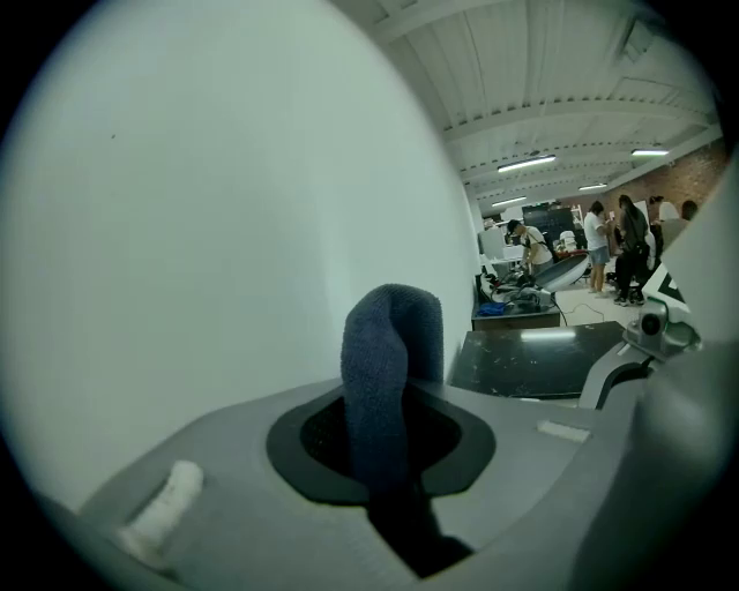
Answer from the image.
| point (484, 207) to the dark blue terry cloth at (387, 371) straight line | 5.91 m |
| point (368, 342) distance from viewpoint | 0.08 m |
| sensor-to-dark blue terry cloth at (387, 371) distance | 0.08 m |
| point (353, 196) depth (from camera) | 0.17 m |
| closer: point (484, 207) or point (267, 271) | point (267, 271) |
| point (326, 366) vs point (340, 262) closest | point (326, 366) |
| lens-to-point (375, 281) distance | 0.18 m |
